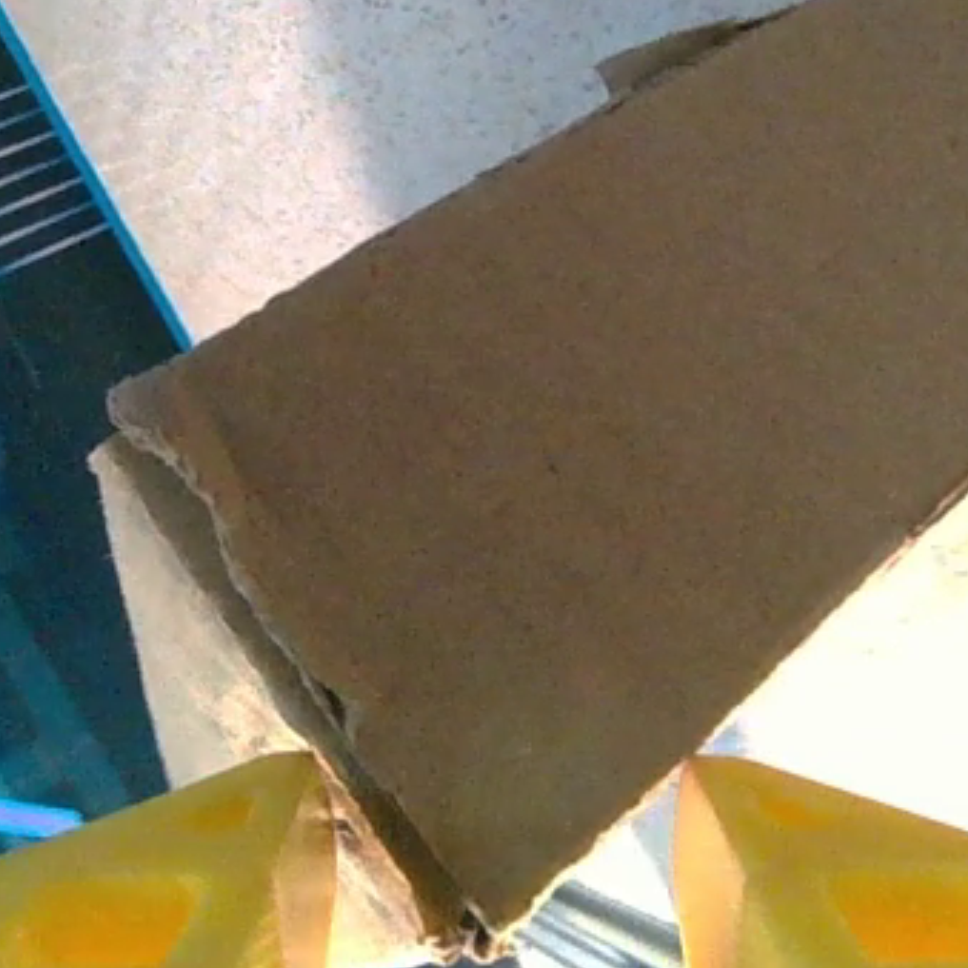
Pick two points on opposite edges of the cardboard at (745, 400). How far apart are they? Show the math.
Real size ≈ 5.0 cm
Opposite edges: (512, 163), (892, 550)
Size in pixels = √((892 - 512)² + (550 - 163)²) = 542 px
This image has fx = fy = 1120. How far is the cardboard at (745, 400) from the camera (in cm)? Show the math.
Depth = focal length · real size / size in pixels = 1120 · 5.0 / 542 = 10.3 cm
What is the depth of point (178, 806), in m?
0.080
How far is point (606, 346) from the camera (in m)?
0.101
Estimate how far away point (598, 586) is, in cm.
9.1
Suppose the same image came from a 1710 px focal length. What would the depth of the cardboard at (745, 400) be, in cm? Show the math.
Depth = focal length · real size / size in pixels = 1710 · 5.0 / 542 = 15.8 cm
